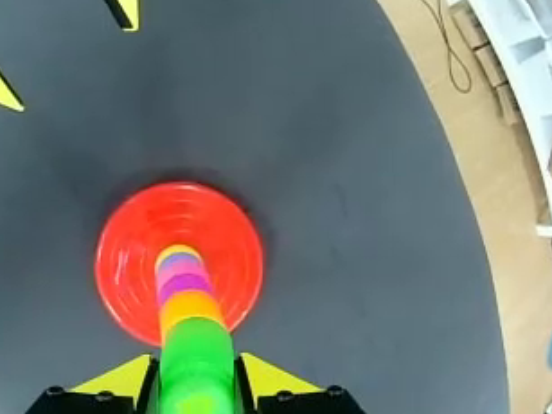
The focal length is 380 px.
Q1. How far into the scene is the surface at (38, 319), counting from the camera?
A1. The surface at (38, 319) sits 0.336 m from the camera.

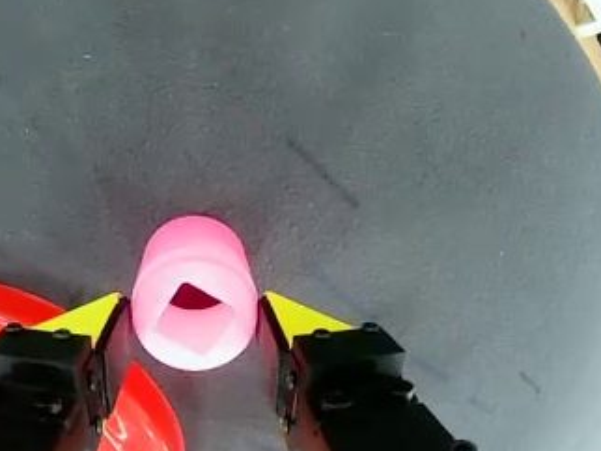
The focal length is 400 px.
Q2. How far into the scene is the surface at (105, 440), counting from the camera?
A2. The surface at (105, 440) sits 0.127 m from the camera.

